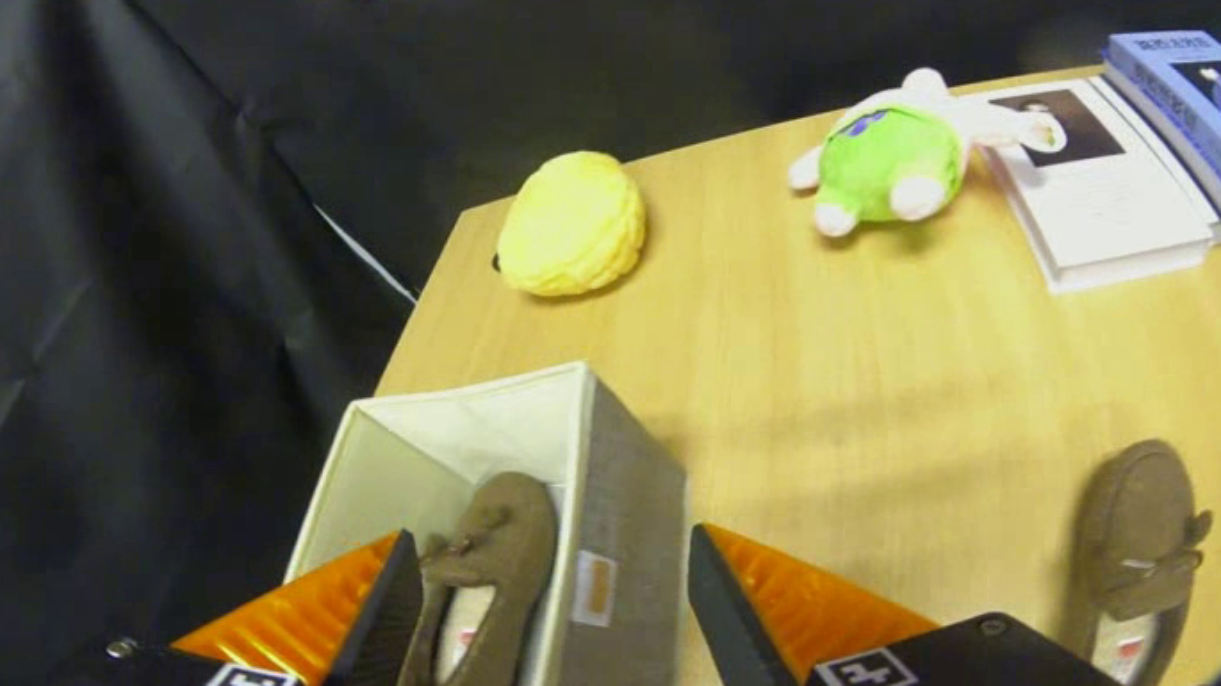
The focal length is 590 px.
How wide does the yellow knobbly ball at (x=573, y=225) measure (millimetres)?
144 millimetres
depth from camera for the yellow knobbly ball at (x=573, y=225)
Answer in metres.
0.546 metres
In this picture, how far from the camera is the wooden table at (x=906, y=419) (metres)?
0.342 metres
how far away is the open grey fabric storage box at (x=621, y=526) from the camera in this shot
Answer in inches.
10.8 inches
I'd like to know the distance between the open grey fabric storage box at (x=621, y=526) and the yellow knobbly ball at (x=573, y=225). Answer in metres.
0.344 metres
